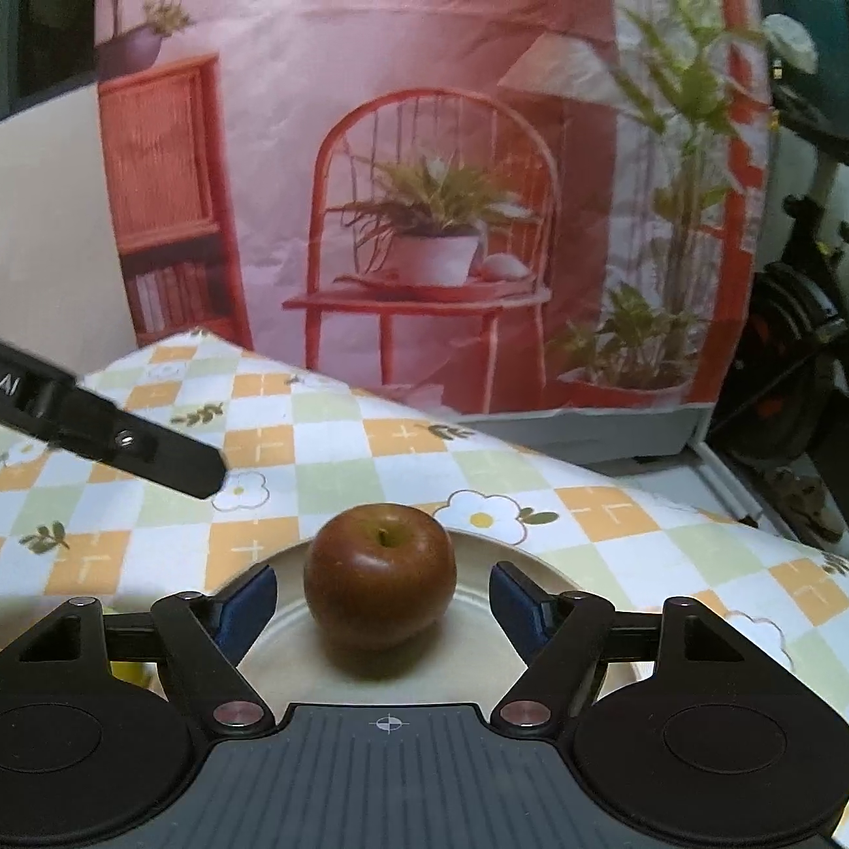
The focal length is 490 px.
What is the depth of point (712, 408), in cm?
97.7
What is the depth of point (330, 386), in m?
0.453
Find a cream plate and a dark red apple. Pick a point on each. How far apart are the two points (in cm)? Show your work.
Cream plate: pixel (471, 644), depth ≈ 20.4 cm
Dark red apple: pixel (380, 575), depth ≈ 18.1 cm
Gap across the image ≈ 5.6 cm
Depth gap = 20.4 - 18.1 = 2.3 cm
Total distance = √(gap across the image² + depth gap²) = √(5.6² + 2.3²) = 6.1 cm
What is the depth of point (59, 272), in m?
0.915
